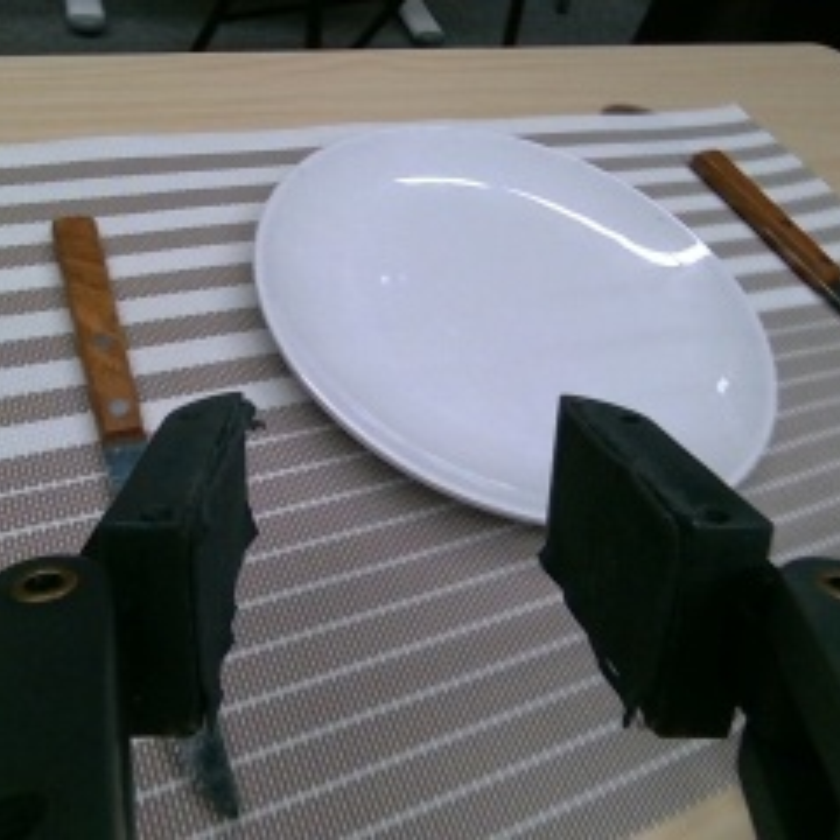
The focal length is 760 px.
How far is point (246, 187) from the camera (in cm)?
31.6
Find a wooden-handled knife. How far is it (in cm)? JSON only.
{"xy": [92, 330], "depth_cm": 23.9}
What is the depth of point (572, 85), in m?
0.428
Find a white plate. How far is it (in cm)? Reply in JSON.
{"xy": [509, 299], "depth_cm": 30.0}
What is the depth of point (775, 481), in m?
0.277
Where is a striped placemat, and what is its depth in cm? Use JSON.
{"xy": [439, 614], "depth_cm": 22.0}
